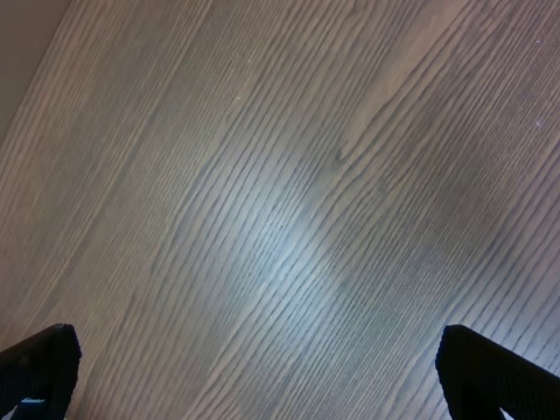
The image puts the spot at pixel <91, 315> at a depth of 43.0 cm.
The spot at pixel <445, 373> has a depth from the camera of 9.5 cm.
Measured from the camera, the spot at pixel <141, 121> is 42.2 cm away.
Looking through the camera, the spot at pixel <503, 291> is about 36.7 cm away.
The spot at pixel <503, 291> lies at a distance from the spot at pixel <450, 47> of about 23.7 cm.
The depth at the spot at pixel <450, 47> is 37.5 cm.
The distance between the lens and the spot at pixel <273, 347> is 39.9 cm.
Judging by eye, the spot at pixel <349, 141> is 38.8 cm from the camera.
